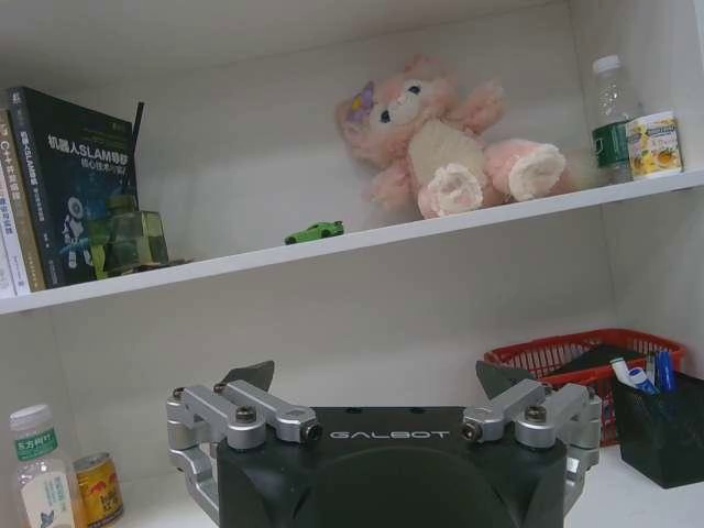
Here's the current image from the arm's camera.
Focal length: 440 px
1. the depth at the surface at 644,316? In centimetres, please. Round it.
67 cm.
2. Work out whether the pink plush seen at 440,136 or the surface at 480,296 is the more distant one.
The surface at 480,296.
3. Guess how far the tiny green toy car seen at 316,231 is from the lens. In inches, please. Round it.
23 in.
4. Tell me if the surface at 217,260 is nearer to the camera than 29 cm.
Nope.
